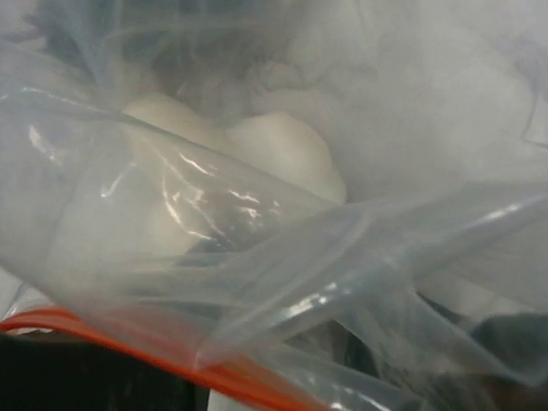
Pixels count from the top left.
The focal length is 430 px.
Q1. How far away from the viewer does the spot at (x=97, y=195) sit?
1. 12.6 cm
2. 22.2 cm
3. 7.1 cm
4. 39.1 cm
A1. 2.

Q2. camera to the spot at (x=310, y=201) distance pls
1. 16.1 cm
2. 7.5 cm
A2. 1.

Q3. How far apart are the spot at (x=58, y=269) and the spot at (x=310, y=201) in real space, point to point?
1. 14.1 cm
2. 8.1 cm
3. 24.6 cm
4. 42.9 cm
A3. 1.

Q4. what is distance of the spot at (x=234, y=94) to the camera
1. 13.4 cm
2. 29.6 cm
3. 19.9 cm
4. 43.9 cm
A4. 3.

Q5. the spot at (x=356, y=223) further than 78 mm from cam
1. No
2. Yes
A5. 2.

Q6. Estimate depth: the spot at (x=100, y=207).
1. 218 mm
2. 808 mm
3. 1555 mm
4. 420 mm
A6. 1.

